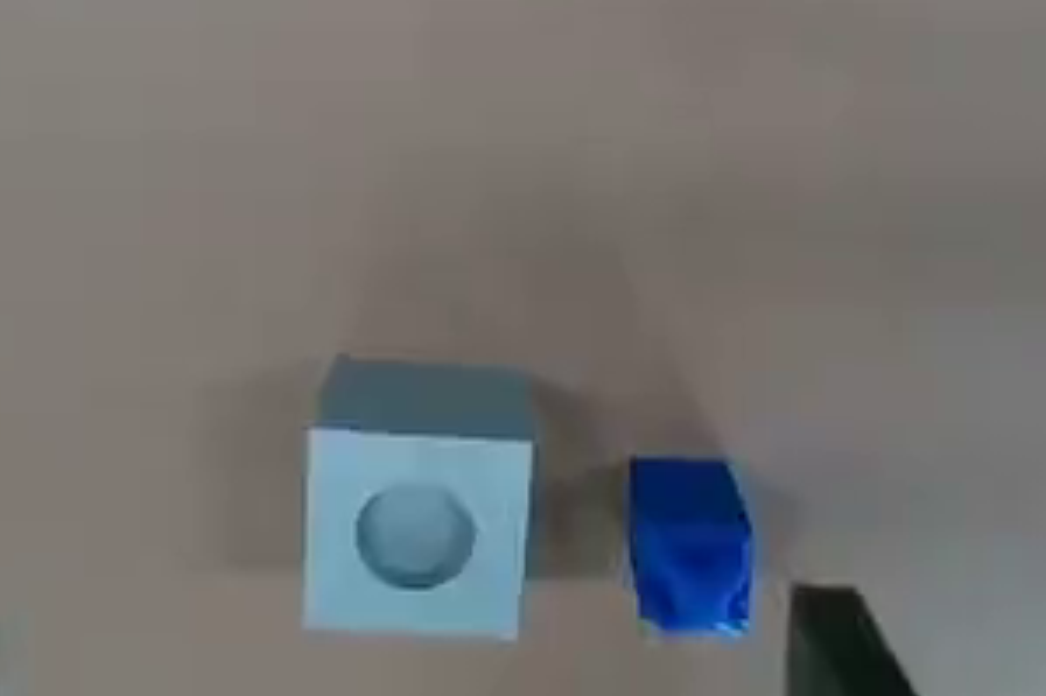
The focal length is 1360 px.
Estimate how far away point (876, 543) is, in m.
0.642
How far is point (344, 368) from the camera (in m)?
0.617
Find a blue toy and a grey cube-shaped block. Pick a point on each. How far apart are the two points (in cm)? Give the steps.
Blue toy: pixel (690, 550), depth ~ 56.4 cm
Grey cube-shaped block: pixel (418, 452), depth ~ 55.1 cm
Offset across the image ~ 12.1 cm
Depth offset = 56.4 - 55.1 = 1.3 cm
Distance = sqrt(offset across the image**2 + depth offset**2) = sqrt(12.1**2 + 1.3**2) = 12.2 cm
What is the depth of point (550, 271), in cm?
61.5
